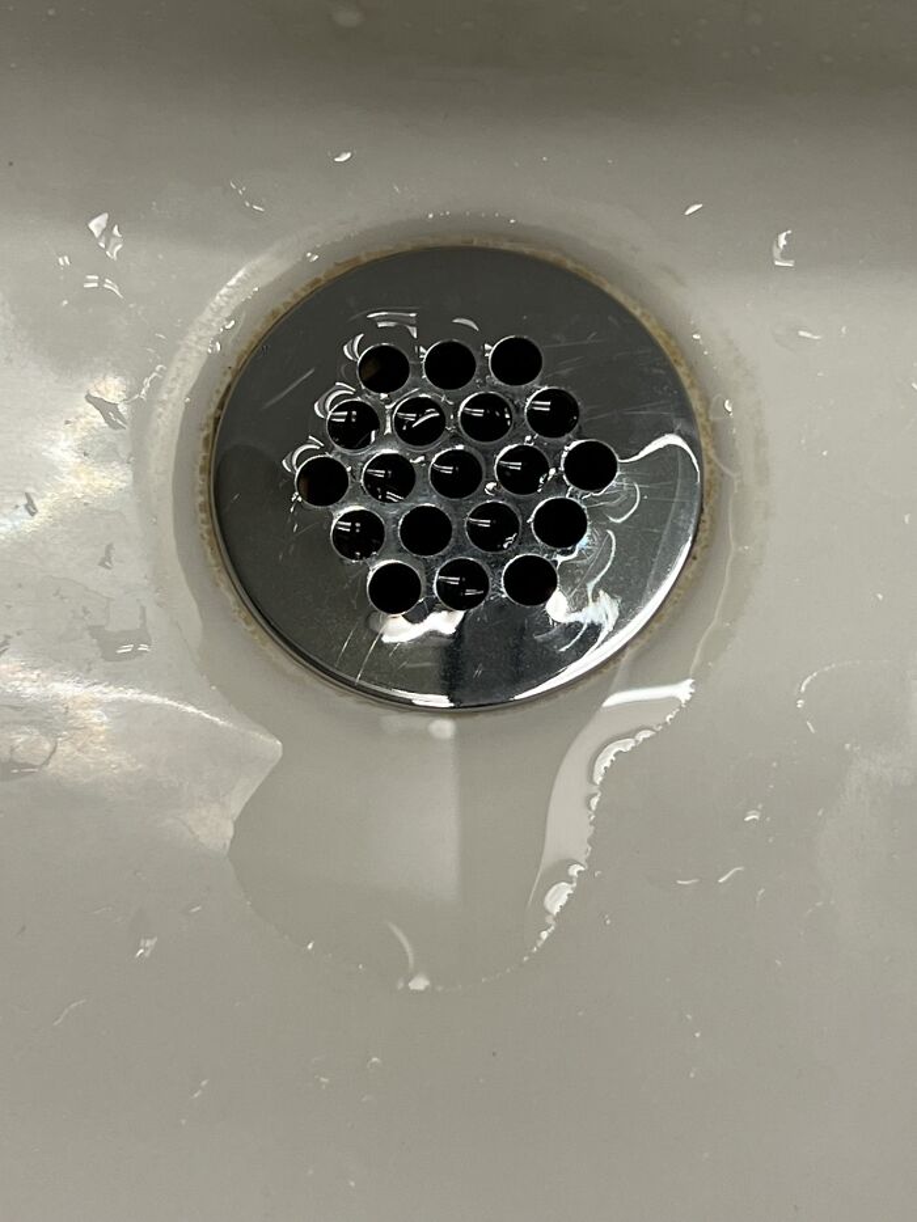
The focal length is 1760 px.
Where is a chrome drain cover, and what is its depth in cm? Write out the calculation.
Pixel: (456, 478)
Opposite edges: (212, 506), (700, 451)
Size in pixels = sqrt((700 - 212)^2 + (506 - 451)^2) = 491 px
Physical size ≈ 5.8 cm
Distance from the camera = focal length * physical size / size in pixels = 1760 * 5.8 / 491 = 20.8 cm
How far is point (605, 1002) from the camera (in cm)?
19.3
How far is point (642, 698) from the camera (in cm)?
20.3
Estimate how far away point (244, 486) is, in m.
0.208
